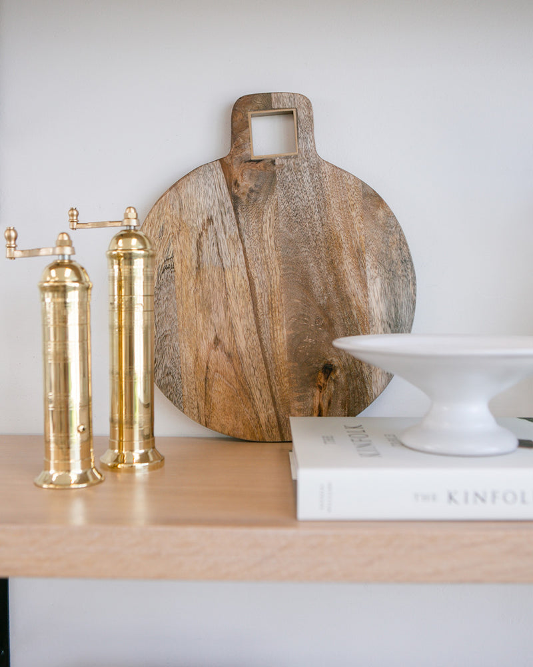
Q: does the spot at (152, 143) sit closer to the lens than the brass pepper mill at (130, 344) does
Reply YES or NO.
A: NO.
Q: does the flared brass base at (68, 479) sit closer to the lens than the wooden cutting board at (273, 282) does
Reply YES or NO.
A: YES.
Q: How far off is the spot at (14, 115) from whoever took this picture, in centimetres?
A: 87.5
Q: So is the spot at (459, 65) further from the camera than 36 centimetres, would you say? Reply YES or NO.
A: YES.
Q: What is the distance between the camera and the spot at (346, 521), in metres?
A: 0.647
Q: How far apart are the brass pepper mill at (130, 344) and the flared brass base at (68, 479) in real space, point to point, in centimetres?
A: 11.9
